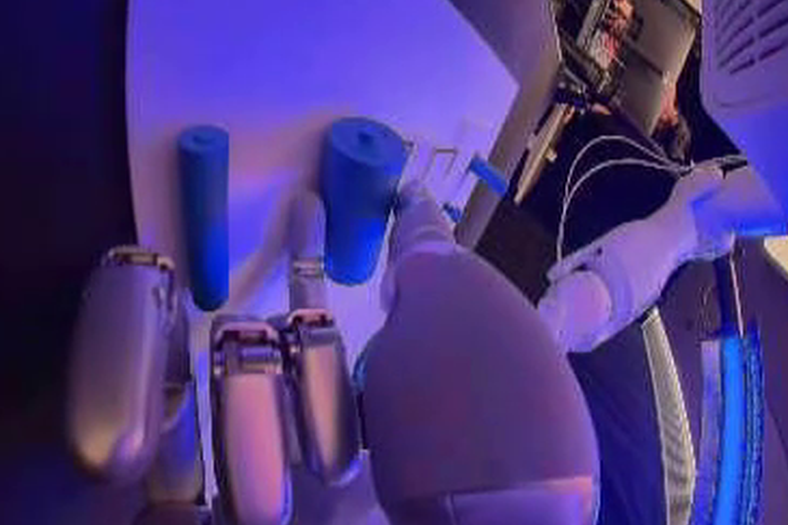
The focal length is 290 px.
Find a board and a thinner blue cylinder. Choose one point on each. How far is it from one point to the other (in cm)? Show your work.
Board: at (260, 7), depth ≈ 6.8 cm
Thinner blue cylinder: at (204, 212), depth ≈ 7.3 cm
Difference in the image plane ≈ 5.1 cm
Depth difference = 7.3 − 6.8 = 0.5 cm
Straight-line distance = √(difference in the image plane² + depth difference²) = √(5.1² + 0.5²) = 5.1 cm
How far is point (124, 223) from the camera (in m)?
0.071
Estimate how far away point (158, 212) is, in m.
0.078
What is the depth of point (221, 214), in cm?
7.7
